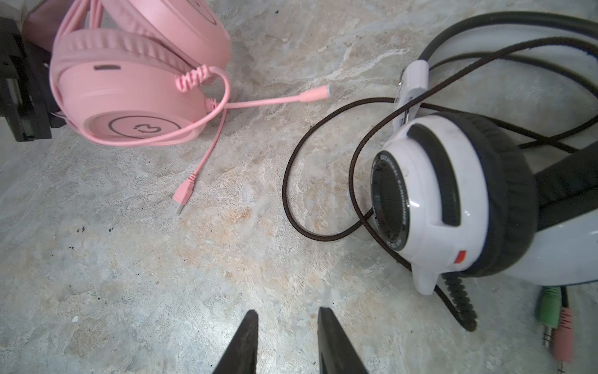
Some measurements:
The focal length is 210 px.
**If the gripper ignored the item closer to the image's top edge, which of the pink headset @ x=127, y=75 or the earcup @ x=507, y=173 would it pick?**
the earcup

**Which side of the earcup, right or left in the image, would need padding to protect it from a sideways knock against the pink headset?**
left

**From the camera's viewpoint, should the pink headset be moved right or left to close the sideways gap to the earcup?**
right

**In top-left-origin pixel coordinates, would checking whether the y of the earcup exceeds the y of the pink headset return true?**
yes

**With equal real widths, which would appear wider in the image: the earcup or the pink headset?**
the earcup

